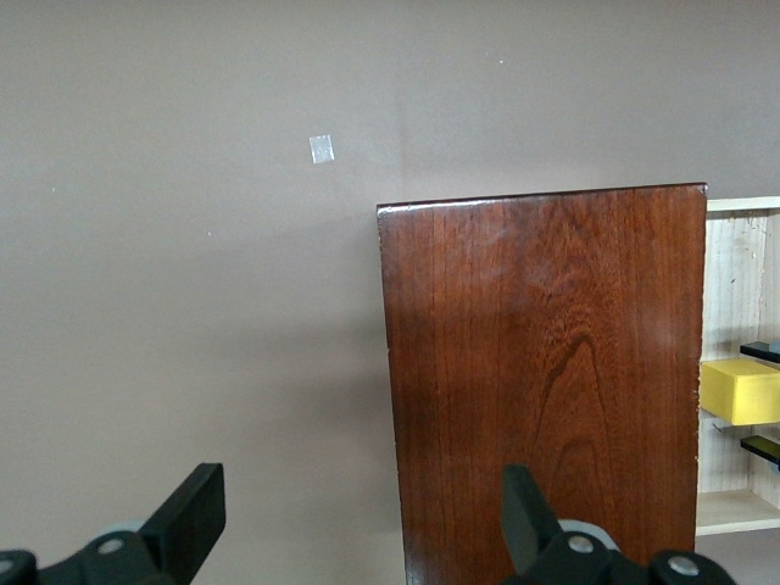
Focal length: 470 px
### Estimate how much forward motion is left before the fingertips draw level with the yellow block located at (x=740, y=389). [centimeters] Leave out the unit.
27.2

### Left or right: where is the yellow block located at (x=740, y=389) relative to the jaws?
right

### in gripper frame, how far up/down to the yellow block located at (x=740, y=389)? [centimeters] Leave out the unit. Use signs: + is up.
-4.8

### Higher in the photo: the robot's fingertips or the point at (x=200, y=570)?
the robot's fingertips

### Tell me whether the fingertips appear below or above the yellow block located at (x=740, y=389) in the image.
below

